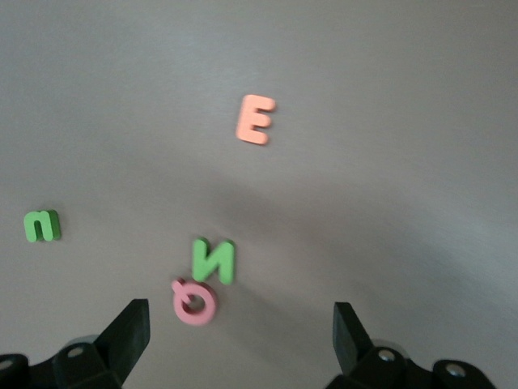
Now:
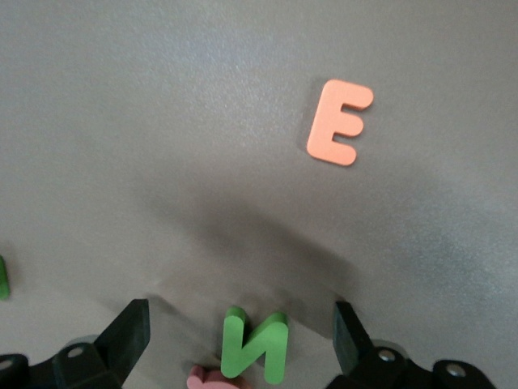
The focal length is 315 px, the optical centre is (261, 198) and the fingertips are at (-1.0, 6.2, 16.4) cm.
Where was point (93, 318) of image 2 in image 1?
[114, 249]
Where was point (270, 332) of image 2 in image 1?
[222, 249]
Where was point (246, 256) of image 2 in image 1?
[206, 203]
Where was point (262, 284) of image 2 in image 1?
[217, 222]
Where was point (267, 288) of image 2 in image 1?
[220, 224]
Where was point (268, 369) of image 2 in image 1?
[222, 274]
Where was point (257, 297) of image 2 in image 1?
[214, 230]
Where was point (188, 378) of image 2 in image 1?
[172, 282]
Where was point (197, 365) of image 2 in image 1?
[178, 276]
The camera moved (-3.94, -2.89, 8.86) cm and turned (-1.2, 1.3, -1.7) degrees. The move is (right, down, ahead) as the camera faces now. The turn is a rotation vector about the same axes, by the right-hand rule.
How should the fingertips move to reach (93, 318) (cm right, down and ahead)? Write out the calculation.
Same point in image 1: (114, 249)
Lens distortion: small
Corrected for the turn = (114, 249) rotated by (1.2, -1.3, 1.7) degrees = (104, 238)
Shift in y = 238 - 318 = -80 px
Pixels from centre = 238 - 198 = 40 px
Depth = (focal length · move down - pixels from centre · move ahead) / shift = (315 · (-2.89) - 40 · 8.86) / (-80) = (-910.35 - 354.4) / (-80) = -1264.75 / (-80) = 15.8 cm
Right of the camera = (x - centre x) · depth / focal length = (93 - 261) · 15.8 / 315 = -8.4 cm
Down from the camera = (y - centre y) · depth / focal length = (318 - 198) · 15.8 / 315 = 6.0 cm
Offset = (right, down, depth) - fingertips = (-8.4, 6.0, 15.8) - (-1.0, 6.2, 16.4) = (-7.4, -0.2, -0.6) cm
Between the fingers? no
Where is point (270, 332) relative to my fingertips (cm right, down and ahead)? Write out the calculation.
Same point in image 1: (222, 249)
Lens distortion: small
Corrected for the turn = (222, 249) rotated by (1.2, -1.3, 1.7) degrees = (213, 241)
Shift in y = 241 - 332 = -91 px
Pixels from centre = 241 - 198 = 43 px
Depth = (focal length · move down - pixels from centre · move ahead) / shift = (315 · (-2.89) - 43 · 8.86) / (-91) = (-910.35 - 380.98) / (-91) = -1291.33 / (-91) = 14.2 cm
Right of the camera = (x - centre x) · depth / focal length = (270 - 261) · 14.2 / 315 = 0.4 cm
Down from the camera = (y - centre y) · depth / focal length = (332 - 198) · 14.2 / 315 = 6.0 cm
Offset = (right, down, depth) - fingertips = (0.4, 6.0, 14.2) - (-1.0, 6.2, 16.4) = (1.4, -0.2, -2.2) cm
Between the fingers? yes
